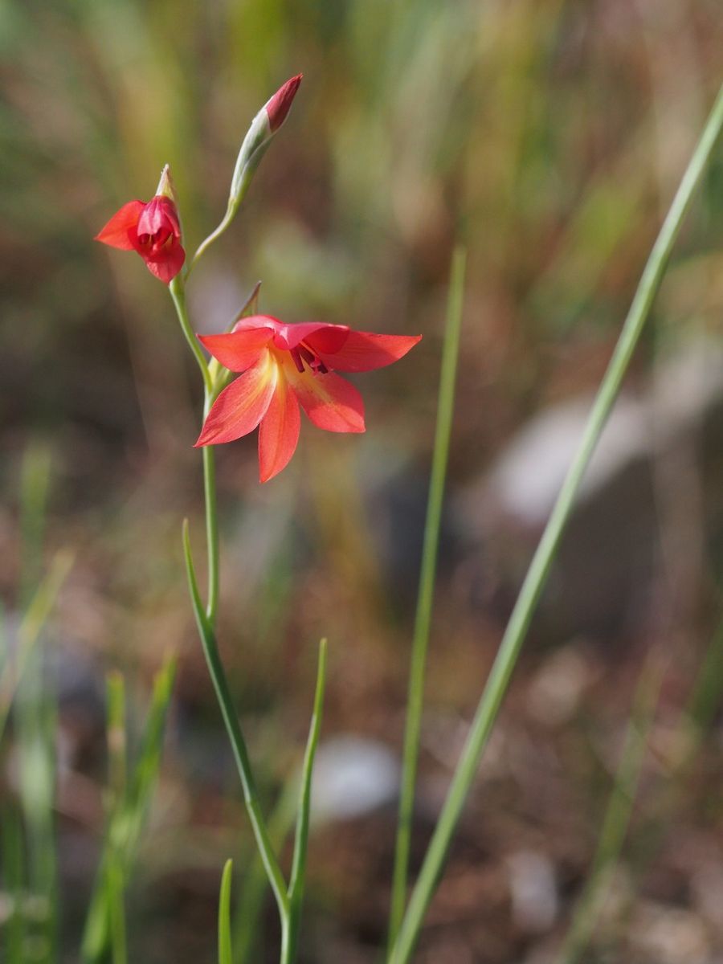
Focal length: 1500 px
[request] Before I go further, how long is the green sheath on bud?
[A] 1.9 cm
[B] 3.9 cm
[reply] [B] 3.9 cm
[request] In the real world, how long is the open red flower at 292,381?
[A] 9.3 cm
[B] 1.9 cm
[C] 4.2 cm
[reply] [C] 4.2 cm
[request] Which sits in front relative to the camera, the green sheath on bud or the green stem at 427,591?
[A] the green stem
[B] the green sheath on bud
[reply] [B] the green sheath on bud
